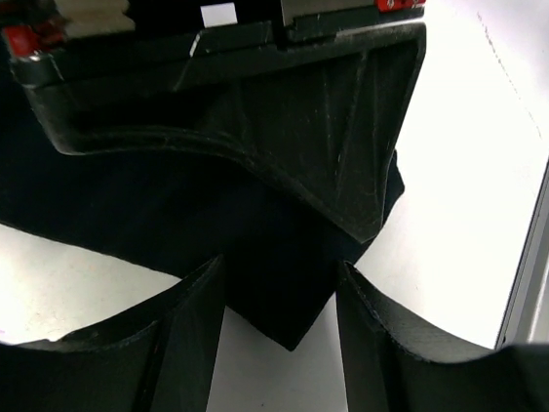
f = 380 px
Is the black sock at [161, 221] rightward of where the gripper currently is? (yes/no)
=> No.
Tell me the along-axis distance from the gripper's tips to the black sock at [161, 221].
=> 0.6 in.
